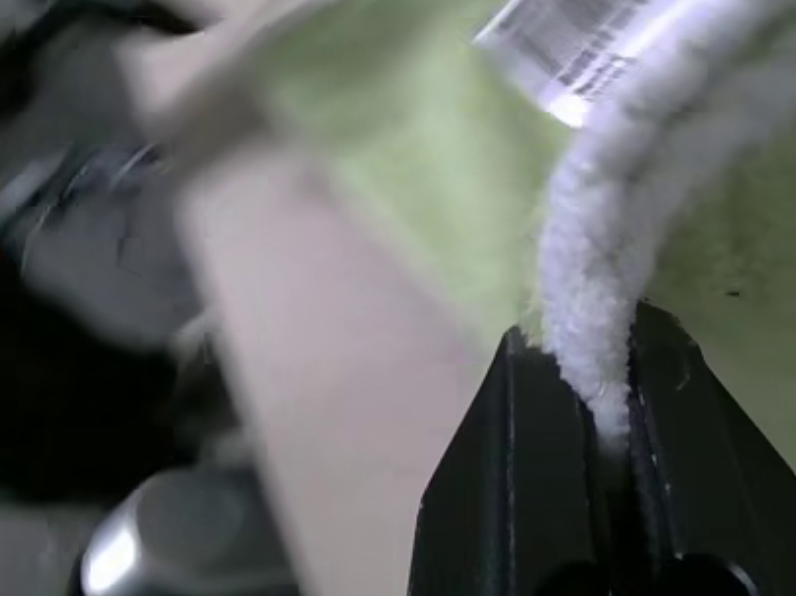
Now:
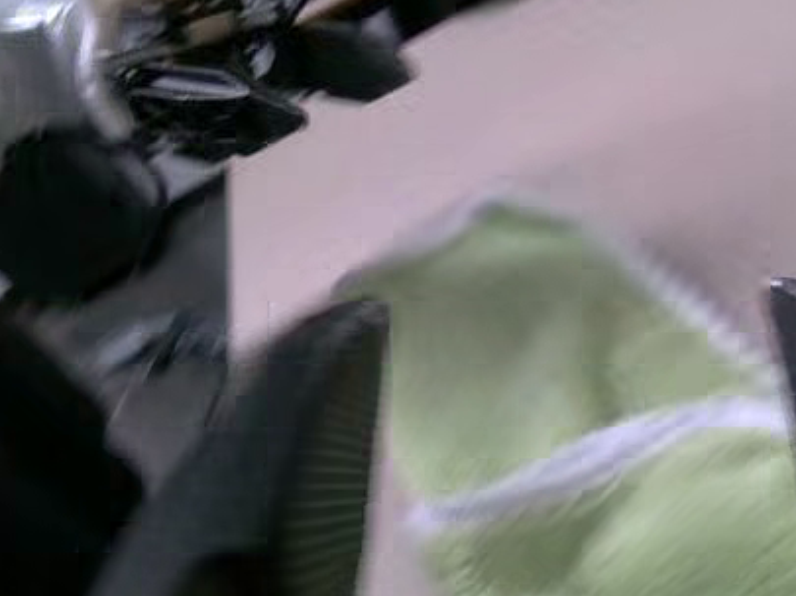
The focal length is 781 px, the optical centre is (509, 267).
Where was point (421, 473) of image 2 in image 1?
[349, 195]
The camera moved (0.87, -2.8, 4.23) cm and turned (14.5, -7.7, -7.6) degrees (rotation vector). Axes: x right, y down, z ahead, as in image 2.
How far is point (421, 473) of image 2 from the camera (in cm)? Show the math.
Same point in image 1: (349, 195)
Lens distortion: small
Without the rotation = (349, 195) rotated by (-14.5, 7.7, 7.6) degrees = (453, 380)
Parallax in y = 380 - 473 = -93 px
Pixels from centre = 380 - 267 = 113 px
Depth = (focal length × move down - pixels from centre × move ahead) / parallax = (781 × (-2.8) - 113 × 4.23) / (-93) = (-2186.8 - 477.99) / (-93) = -2664.79 / (-93) = 28.7 cm
